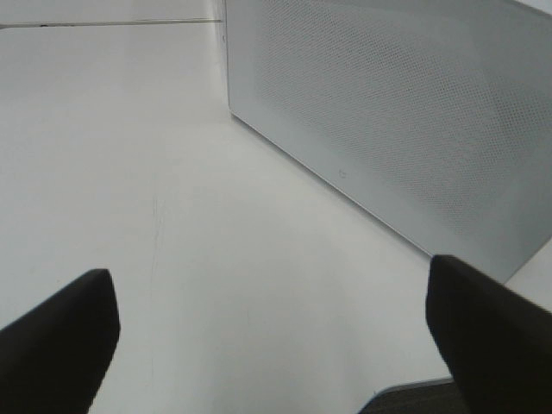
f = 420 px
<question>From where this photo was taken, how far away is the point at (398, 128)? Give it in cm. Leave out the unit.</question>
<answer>35.2</answer>
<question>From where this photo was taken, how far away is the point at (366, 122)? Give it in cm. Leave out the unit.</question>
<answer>37.5</answer>
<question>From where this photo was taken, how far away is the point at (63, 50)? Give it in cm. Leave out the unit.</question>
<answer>61.8</answer>
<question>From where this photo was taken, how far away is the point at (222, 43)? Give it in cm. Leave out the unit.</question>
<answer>64.9</answer>
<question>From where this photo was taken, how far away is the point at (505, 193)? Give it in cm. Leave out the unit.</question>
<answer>31.2</answer>
